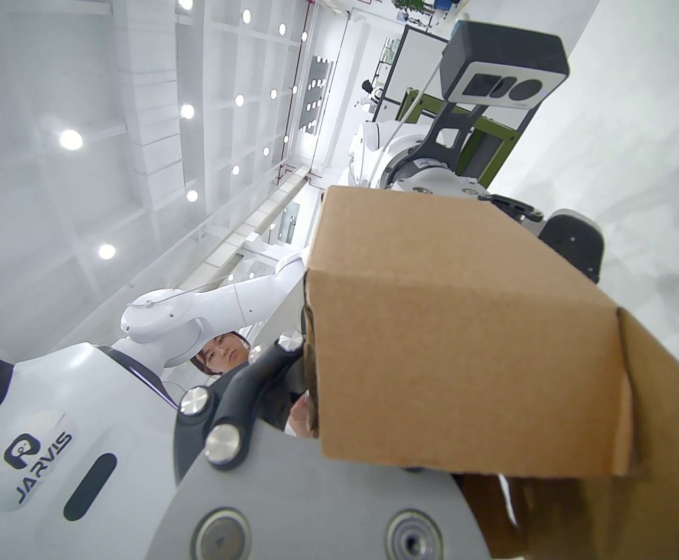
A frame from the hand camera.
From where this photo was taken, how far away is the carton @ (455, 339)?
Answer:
about 5.6 centimetres
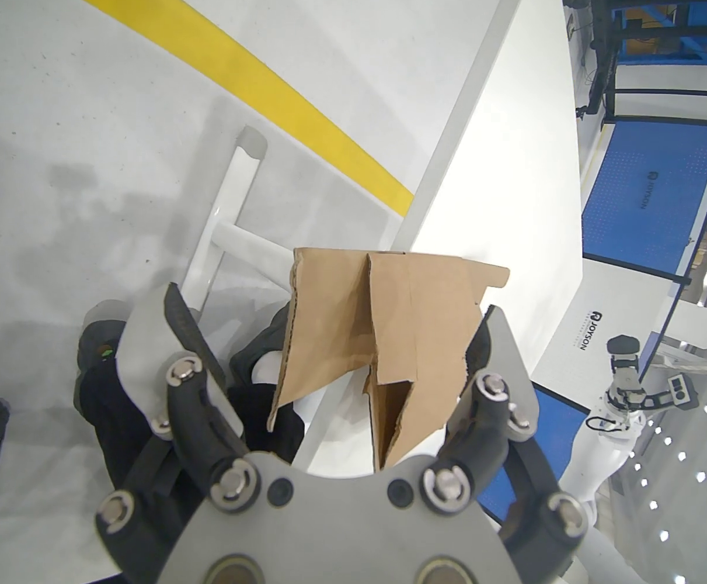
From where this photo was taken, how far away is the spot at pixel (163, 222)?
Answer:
about 58.0 centimetres
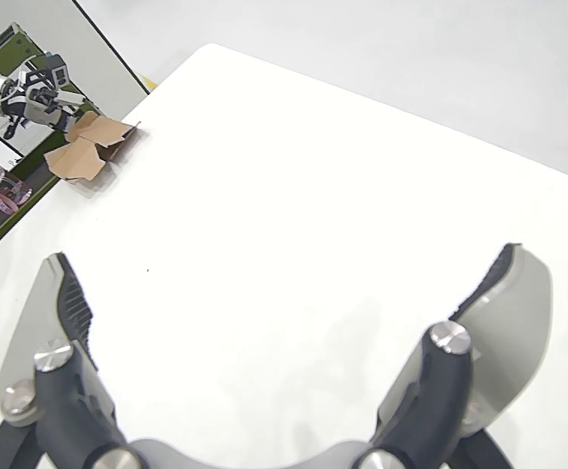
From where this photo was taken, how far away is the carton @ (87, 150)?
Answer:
about 58.0 centimetres
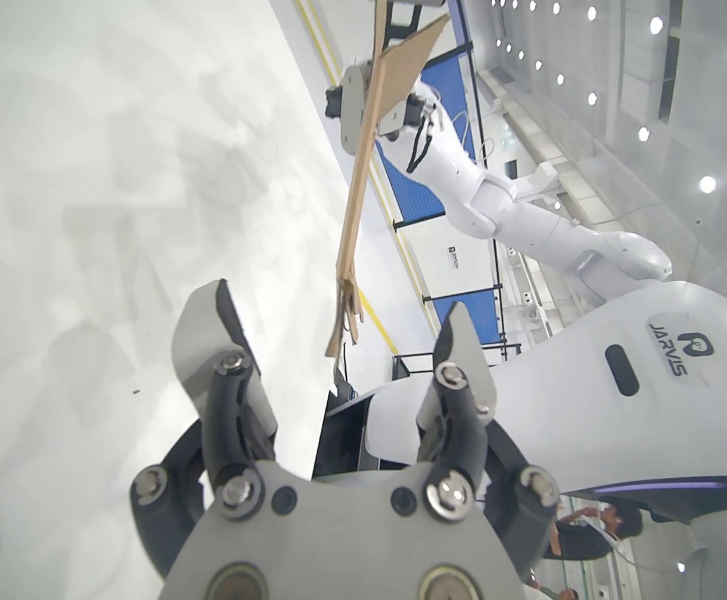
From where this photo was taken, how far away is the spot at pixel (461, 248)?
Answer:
about 354.1 centimetres
